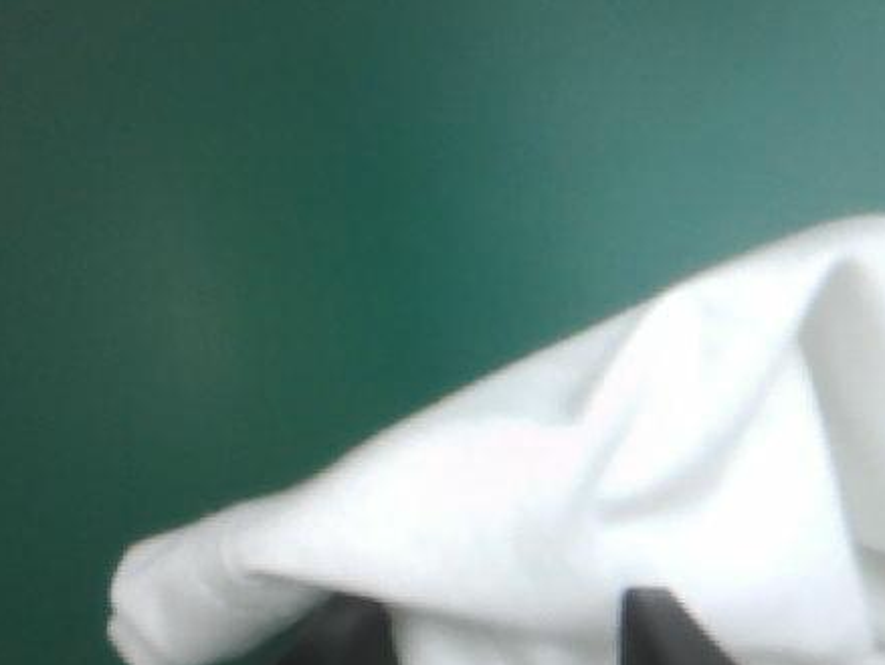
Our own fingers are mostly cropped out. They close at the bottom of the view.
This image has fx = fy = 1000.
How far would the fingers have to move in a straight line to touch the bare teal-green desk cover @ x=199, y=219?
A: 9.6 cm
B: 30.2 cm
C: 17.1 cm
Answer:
C
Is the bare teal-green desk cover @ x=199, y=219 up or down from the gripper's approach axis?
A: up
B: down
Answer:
A
